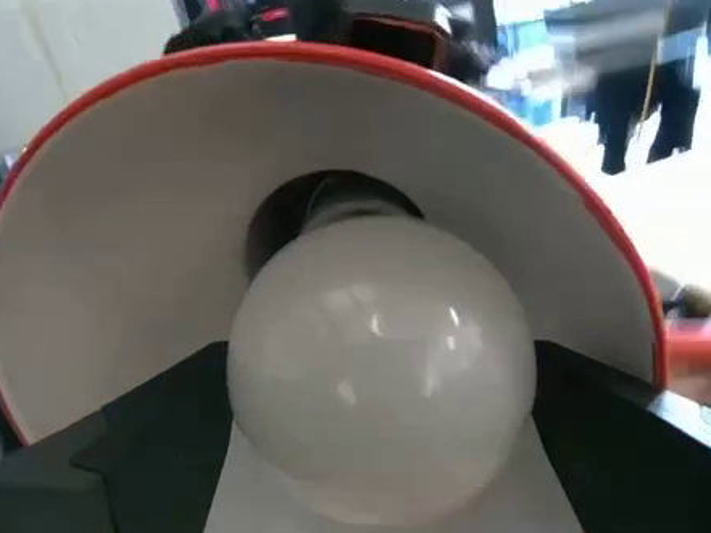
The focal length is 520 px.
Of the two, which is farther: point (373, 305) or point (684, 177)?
point (684, 177)

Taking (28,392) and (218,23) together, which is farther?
(218,23)

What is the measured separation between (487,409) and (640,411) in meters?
0.021

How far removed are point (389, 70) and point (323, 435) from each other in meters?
0.056

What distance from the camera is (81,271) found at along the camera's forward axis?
0.373 ft

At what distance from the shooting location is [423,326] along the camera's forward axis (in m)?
0.081

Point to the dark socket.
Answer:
(328, 200)

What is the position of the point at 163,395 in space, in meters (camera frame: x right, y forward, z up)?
(-0.029, 0.078, -0.020)

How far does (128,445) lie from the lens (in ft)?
0.208

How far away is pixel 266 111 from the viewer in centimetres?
9.5

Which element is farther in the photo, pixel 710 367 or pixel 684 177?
pixel 684 177

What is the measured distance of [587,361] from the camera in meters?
0.092

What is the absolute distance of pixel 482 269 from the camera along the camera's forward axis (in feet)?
0.302

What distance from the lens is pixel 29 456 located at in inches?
2.37

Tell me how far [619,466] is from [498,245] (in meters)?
0.044

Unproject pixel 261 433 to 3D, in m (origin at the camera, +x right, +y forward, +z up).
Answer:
(-0.015, 0.084, -0.027)

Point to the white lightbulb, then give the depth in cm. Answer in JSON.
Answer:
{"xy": [374, 369], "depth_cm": 7.9}

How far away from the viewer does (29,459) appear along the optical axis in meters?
0.060
